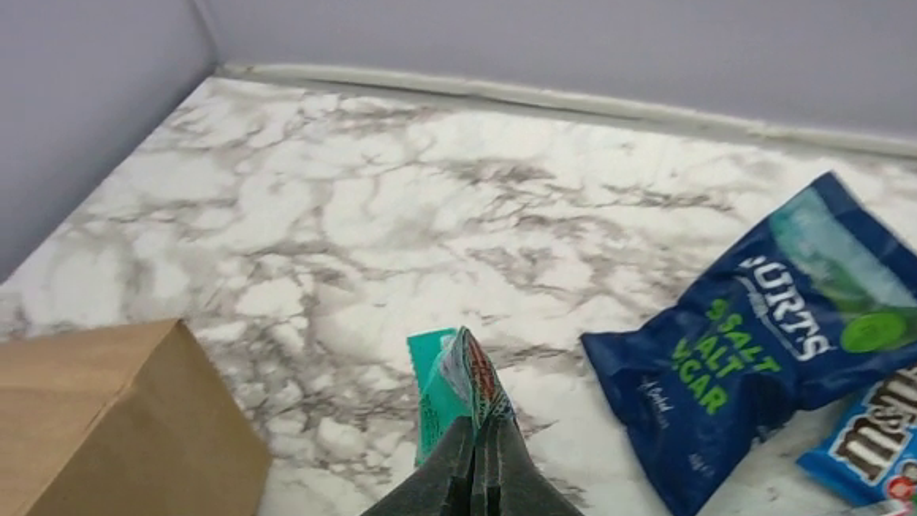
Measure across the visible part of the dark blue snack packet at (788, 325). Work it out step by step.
Actual size ≈ 17.9 cm
Edges: (629, 432), (906, 248)
Apparent size = √((906 − 629)² + (432 − 248)²) = 333 px
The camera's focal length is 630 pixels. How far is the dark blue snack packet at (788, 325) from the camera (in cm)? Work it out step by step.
Depth = focal length × actual size ÷ apparent size = 630 × 17.9 ÷ 333 = 33.9 cm
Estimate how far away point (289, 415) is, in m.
0.421
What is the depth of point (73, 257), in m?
0.547
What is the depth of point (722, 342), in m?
0.334
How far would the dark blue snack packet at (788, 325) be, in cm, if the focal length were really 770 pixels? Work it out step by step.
Depth = focal length × actual size ÷ apparent size = 770 × 17.9 ÷ 333 = 41.4 cm
